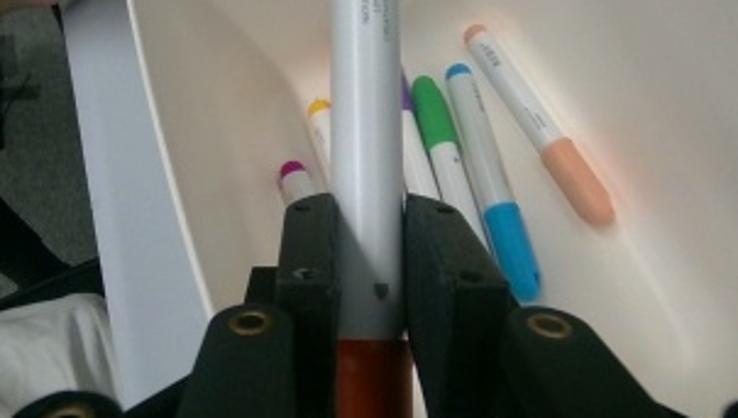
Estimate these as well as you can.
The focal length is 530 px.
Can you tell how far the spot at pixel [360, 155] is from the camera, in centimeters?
approximately 10 cm
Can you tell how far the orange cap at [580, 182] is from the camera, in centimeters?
approximately 27 cm
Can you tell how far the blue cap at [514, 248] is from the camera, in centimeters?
approximately 26 cm
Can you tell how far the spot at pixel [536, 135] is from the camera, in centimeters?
approximately 28 cm
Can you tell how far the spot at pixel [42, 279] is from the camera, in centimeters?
approximately 55 cm
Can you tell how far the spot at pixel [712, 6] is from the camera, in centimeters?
approximately 19 cm
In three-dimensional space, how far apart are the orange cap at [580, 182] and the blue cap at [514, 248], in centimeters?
approximately 5 cm
